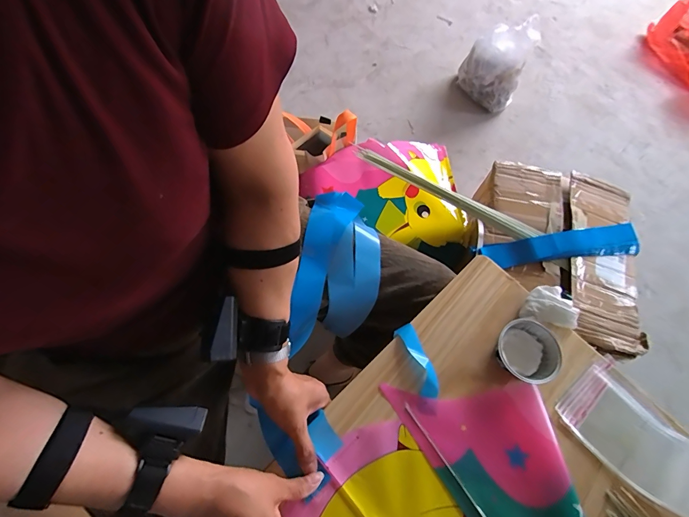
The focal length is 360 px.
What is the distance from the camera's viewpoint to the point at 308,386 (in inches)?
18.05

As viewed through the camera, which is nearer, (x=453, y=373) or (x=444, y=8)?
(x=453, y=373)

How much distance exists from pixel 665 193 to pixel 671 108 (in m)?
0.461

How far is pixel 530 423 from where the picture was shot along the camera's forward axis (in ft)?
1.514

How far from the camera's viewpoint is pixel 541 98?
1.471 m

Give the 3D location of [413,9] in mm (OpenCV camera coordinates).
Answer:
(337, -1220, 1765)

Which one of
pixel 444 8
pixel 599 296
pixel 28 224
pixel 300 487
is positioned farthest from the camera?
pixel 444 8

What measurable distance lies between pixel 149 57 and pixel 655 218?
1.671m

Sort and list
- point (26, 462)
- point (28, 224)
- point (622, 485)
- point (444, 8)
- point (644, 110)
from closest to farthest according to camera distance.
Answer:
point (28, 224) < point (26, 462) < point (622, 485) < point (644, 110) < point (444, 8)

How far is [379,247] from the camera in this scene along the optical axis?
57.0 cm

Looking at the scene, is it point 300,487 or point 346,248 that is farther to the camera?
point 346,248

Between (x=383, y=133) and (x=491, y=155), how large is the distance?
0.424 metres

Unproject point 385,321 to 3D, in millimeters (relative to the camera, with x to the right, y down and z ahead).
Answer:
(65, 99, 570)

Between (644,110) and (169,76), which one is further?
(644,110)

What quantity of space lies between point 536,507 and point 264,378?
359 mm

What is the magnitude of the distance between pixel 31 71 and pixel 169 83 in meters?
0.061

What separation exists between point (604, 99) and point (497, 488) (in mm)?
1718

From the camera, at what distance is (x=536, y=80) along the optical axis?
1.545 meters

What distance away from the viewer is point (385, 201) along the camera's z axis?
90.5 cm

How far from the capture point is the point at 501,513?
428 millimetres

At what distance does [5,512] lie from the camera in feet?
2.131

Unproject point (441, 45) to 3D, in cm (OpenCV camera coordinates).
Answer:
(43.1, -94.5, 159.7)

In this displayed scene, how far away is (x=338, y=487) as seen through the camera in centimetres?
43.5
